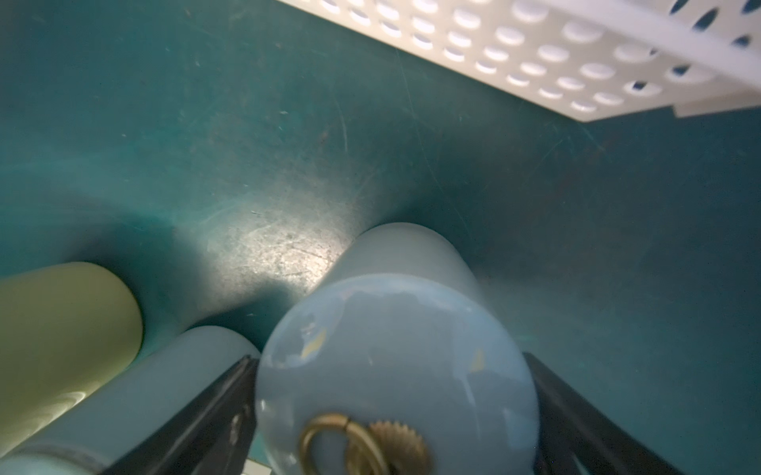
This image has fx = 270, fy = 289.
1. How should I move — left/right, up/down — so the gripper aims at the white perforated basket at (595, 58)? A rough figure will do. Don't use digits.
Right by seven centimetres; up by ten centimetres
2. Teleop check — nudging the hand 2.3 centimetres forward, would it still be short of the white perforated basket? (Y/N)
Y
